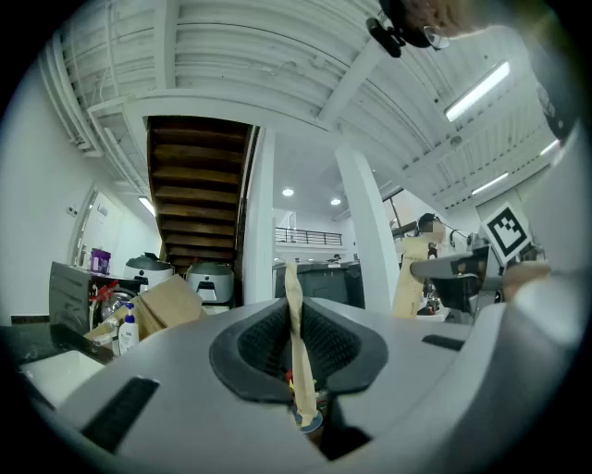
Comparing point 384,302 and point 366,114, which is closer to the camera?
point 384,302

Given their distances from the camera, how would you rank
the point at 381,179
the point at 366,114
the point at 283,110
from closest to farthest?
the point at 283,110
the point at 366,114
the point at 381,179

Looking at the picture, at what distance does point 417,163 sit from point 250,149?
274.9 cm

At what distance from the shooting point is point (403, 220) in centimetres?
500.7

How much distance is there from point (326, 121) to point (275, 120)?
0.540 meters

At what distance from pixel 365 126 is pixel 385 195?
222.43 inches

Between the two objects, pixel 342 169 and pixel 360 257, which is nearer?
pixel 360 257

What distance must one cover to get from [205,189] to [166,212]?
2.247 ft

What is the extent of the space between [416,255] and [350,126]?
195.0 centimetres

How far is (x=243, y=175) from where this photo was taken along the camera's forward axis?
1592mm

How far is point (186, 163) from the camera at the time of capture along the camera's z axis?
134.9 cm

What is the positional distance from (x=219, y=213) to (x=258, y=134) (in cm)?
124.0

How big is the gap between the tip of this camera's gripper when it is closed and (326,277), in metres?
0.927

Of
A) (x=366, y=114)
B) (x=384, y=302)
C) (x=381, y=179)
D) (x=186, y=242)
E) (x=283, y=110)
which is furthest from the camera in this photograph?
(x=381, y=179)

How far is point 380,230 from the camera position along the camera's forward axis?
99.1 centimetres

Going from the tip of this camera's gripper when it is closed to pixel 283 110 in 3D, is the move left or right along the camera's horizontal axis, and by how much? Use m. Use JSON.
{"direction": "left", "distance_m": 0.111}

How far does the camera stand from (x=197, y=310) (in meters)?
0.618

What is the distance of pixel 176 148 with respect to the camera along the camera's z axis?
1189 millimetres

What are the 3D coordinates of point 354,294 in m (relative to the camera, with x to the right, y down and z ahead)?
(0.571, 0.585, 1.193)

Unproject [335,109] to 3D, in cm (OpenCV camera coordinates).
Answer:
(41.1, -123.8, 109.7)

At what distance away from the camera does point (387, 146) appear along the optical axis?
5.590 ft

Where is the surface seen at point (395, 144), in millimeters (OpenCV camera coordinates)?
(1554, -1356, 1651)

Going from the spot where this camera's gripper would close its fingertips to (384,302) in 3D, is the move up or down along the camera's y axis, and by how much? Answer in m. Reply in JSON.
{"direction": "down", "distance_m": 0.447}

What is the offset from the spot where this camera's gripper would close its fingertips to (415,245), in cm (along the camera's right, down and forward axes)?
(20.8, -3.1, 9.1)

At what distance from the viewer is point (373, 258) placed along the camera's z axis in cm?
99.4

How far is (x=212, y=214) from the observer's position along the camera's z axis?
1.808 metres

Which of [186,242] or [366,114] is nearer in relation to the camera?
[366,114]
